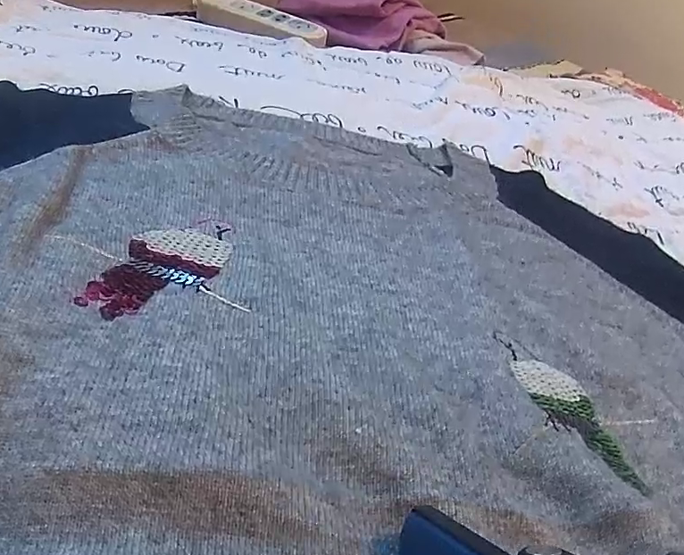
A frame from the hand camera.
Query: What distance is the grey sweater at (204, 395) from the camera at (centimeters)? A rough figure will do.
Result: 17 centimeters
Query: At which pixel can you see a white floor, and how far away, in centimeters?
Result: No white floor in view, so I can't say.
